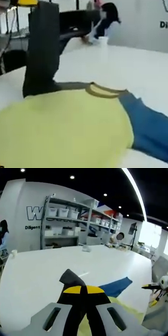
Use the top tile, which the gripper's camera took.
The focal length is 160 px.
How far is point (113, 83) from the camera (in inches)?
21.74

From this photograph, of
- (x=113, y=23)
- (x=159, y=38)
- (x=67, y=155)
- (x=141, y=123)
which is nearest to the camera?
(x=67, y=155)

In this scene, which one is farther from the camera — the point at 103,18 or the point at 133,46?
the point at 133,46

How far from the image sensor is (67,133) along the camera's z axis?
0.321 metres

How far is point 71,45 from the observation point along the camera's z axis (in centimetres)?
224.8

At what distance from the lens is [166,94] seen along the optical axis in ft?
1.488

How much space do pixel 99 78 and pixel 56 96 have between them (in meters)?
0.196

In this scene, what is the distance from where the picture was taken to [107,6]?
203.5 centimetres

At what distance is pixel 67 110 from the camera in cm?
40.1

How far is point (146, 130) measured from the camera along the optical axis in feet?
1.002

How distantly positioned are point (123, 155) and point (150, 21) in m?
2.723

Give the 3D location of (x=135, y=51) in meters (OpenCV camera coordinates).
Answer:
(0.343, -0.221, 1.043)

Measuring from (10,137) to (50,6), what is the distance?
12.77 inches

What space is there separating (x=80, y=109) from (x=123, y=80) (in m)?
0.245

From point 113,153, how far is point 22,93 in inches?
14.76

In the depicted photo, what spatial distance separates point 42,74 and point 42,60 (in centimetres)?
5.2

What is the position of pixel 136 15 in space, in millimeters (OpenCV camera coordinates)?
(844, -1149, 2433)

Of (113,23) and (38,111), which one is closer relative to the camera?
(38,111)

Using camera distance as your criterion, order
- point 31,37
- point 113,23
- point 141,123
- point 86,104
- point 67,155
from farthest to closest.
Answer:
point 113,23, point 86,104, point 31,37, point 141,123, point 67,155

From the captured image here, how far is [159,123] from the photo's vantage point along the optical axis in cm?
32.3

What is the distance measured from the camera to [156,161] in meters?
0.234

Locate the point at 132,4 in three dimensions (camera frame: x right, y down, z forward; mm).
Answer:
(770, -1332, 2368)

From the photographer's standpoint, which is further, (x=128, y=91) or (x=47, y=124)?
(x=128, y=91)
